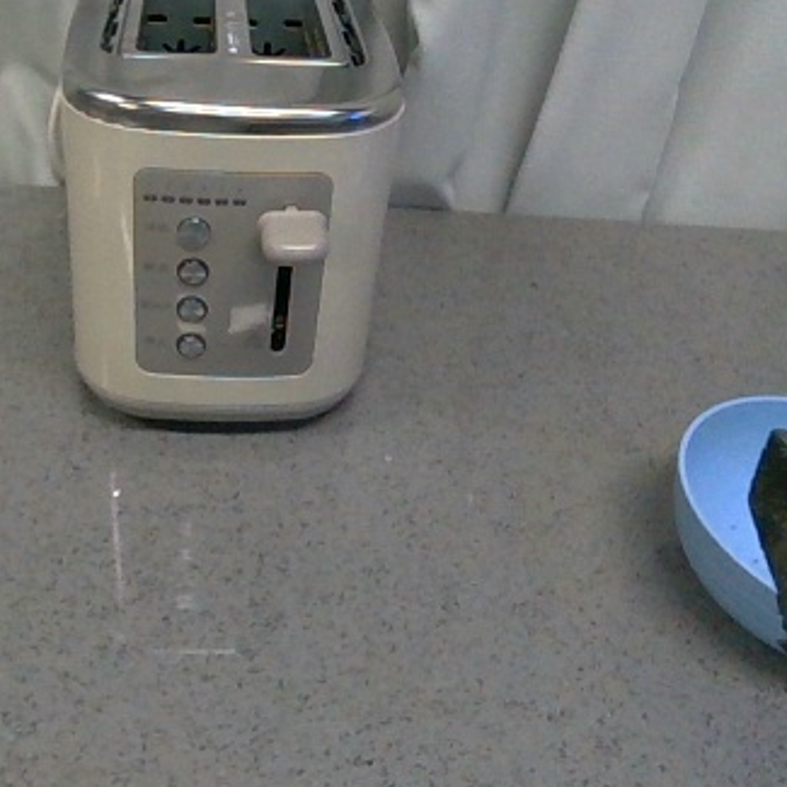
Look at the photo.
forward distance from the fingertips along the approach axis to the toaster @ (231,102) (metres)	0.30
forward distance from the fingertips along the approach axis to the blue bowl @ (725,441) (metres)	0.27
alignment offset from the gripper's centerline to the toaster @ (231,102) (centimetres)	left by 2 and down by 7
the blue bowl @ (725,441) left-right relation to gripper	right
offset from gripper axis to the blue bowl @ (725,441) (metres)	right by 0.21 and down by 0.22
